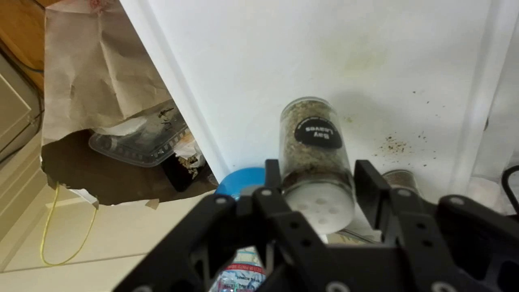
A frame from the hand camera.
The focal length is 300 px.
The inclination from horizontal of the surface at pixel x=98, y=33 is 72 degrees.
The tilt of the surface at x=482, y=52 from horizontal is 0 degrees.
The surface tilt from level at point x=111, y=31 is 79 degrees.
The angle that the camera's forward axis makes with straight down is 41 degrees.
